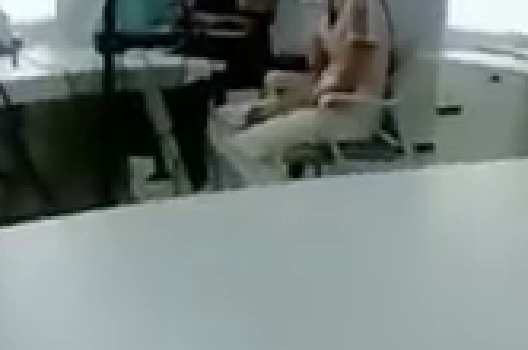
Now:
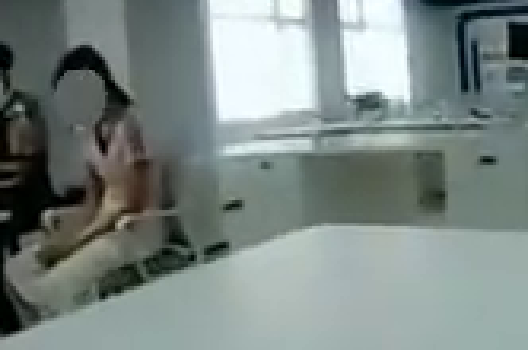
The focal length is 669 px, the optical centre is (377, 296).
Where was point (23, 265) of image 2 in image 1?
[226, 120]
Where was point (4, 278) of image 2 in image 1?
[205, 129]
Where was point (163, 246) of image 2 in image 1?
[375, 134]
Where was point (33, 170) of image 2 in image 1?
[257, 27]
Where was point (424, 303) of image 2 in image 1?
out of view
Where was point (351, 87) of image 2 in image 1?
out of view
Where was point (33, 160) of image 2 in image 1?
[259, 18]
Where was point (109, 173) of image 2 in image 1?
[333, 48]
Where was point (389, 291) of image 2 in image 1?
out of view
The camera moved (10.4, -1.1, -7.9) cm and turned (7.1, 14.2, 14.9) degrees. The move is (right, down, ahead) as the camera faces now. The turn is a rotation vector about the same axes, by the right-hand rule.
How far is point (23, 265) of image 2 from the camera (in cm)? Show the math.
In image 1: (226, 120)
Lens distortion: too large to triangulate
Estimated depth ≈ 201.5 cm
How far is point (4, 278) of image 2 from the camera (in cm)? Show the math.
In image 1: (205, 129)
Lens distortion: too large to triangulate
Estimated depth ≈ 201.8 cm
